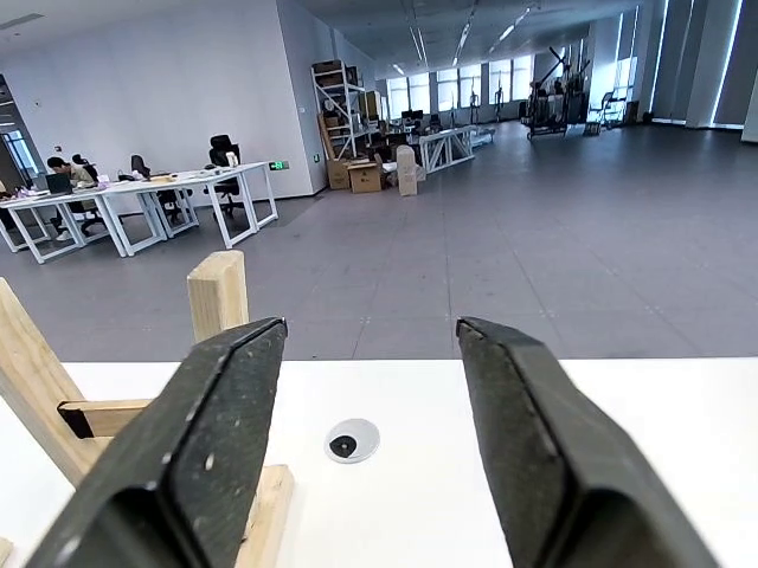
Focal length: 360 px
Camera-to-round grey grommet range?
approximately 380mm
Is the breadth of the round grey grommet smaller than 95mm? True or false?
true
